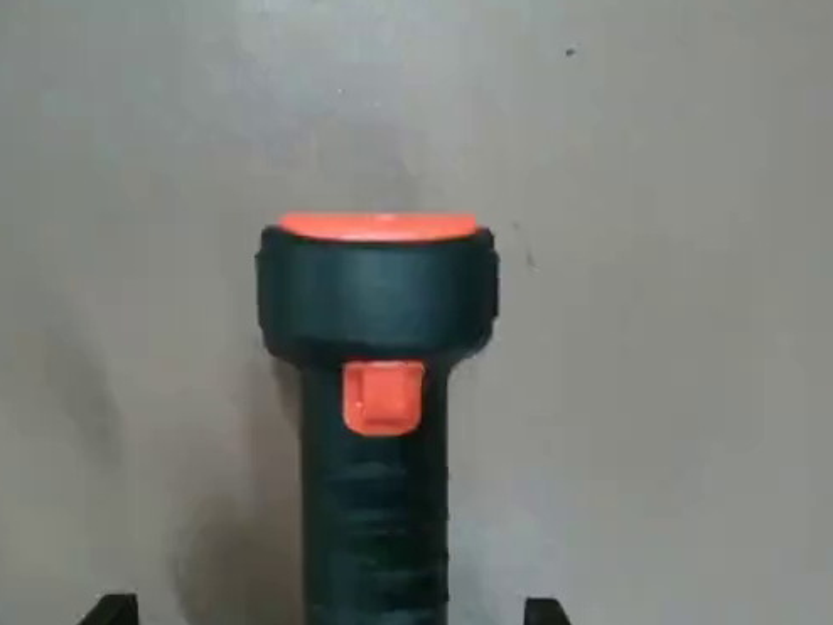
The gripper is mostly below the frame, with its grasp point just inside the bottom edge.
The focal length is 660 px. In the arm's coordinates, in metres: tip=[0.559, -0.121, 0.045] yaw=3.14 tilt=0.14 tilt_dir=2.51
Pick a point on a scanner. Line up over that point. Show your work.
Scanner: pixel (378, 571)
Going straight down, the gripper lands at: (335, 607)
Gap right in the picture ≈ 0.008 m
Gap up in the picture ≈ 0.019 m
Picture right, in the arm's axes = (cos(yaw), sin(yaw)) = (cos(3.14), sin(3.14)) = (-1.000, 0.002)
Picture up, in the arm's axes = (-sin(yaw), cos(yaw)) = (-0.002, -1.000)
Move = gap right · picture right + gap up · picture up = 0.008 · (-1.000, 0.002) + 0.019 · (-0.002, -1.000) = (-0.008, -0.019) m
Goal = tip + move = (0.559, -0.121) + (-0.008, -0.019) = (0.551, -0.140) m
Length of the move = √((-0.008)² + (-0.019)²) = 0.021 m
Lined up to begin with (within 0.02 m)? 0.021 ≥ 0.02, so no
